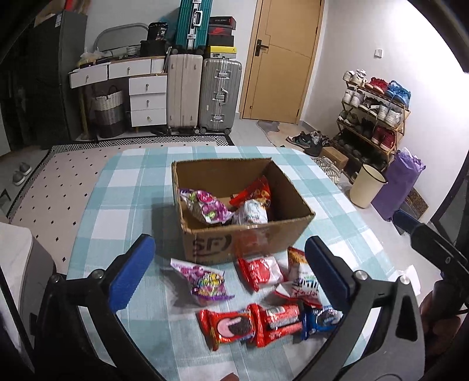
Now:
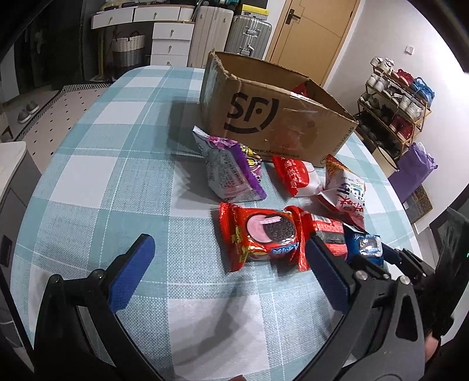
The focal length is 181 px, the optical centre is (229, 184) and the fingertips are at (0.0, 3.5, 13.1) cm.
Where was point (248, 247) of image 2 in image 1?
[219, 340]
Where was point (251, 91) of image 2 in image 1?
[205, 235]
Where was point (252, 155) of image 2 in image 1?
[216, 279]
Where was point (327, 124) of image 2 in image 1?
[281, 229]
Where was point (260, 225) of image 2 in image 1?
[226, 326]
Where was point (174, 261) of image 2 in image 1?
[177, 347]
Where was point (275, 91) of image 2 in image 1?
[226, 231]
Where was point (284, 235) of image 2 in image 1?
[243, 330]
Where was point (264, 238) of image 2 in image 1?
[229, 334]
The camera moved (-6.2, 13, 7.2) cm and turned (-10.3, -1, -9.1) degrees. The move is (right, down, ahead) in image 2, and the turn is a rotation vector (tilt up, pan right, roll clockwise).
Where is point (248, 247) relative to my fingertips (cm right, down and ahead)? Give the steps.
Match in image 1: (219, 340)
Lens distortion: too large to triangulate
Depth ~ 15.8 cm
Right of the camera ~ 1.7 cm
Down from the camera ~ 5.8 cm
Offset = (right, down, depth) - fingertips = (1.7, 5.8, 15.8) - (0.0, 3.5, 13.1) = (1.7, 2.3, 2.7) cm
Between the fingers? no
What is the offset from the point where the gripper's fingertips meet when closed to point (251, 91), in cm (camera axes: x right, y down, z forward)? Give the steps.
Match in image 1: (205, 235)
Lens distortion: too large to triangulate
Depth ~ 18.9 cm
Right of the camera ~ 2.6 cm
Down from the camera ~ -10.9 cm
Offset = (right, down, depth) - fingertips = (2.6, -10.9, 18.9) - (0.0, 3.5, 13.1) = (2.6, -14.4, 5.8) cm
Between the fingers? no
